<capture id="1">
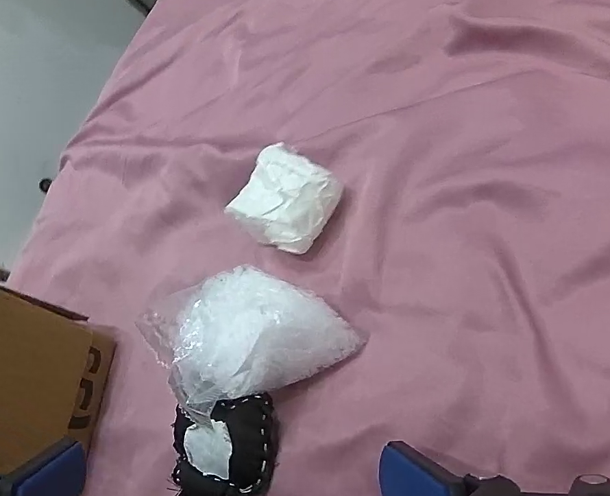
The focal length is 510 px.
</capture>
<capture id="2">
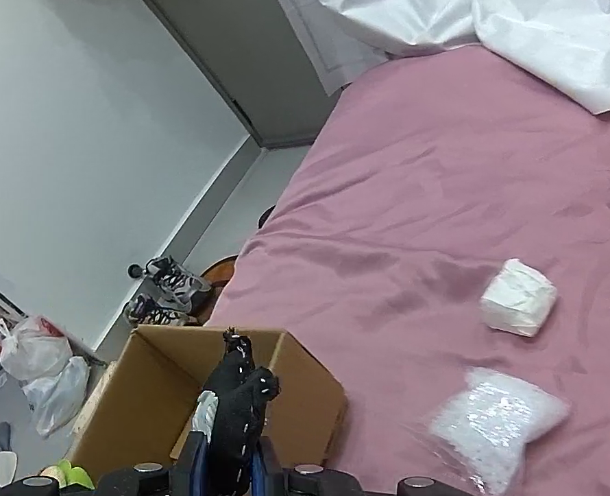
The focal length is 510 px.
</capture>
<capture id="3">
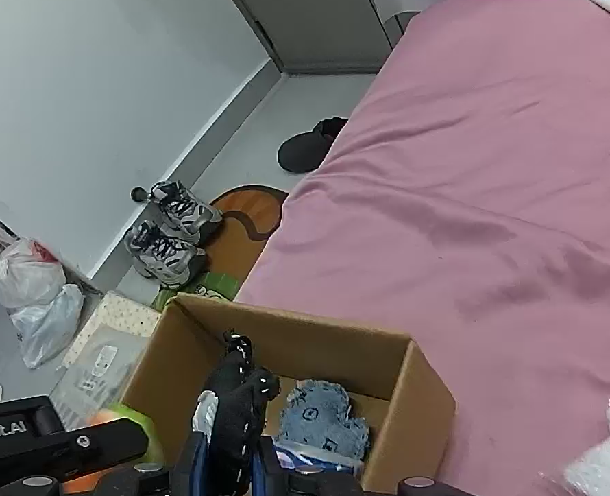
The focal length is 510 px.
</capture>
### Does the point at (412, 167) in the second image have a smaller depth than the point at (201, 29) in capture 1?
no

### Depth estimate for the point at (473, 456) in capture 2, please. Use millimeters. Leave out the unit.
259

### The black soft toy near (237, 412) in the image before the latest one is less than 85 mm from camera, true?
no

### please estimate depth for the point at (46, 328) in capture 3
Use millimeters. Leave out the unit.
1184

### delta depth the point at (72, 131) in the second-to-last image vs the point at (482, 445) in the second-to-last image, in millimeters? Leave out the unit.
1032

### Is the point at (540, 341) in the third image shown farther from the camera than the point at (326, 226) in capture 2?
no

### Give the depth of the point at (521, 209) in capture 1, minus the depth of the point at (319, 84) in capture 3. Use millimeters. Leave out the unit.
-1322

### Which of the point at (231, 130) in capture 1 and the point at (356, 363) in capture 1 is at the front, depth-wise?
point at (356, 363) in capture 1

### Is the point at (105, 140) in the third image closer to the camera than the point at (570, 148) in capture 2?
no

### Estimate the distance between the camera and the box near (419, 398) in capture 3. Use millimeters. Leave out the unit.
214

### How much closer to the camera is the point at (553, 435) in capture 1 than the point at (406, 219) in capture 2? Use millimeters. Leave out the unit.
311

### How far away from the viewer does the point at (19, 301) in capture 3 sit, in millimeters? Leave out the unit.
1153

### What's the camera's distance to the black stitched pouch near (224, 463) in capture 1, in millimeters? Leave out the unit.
189

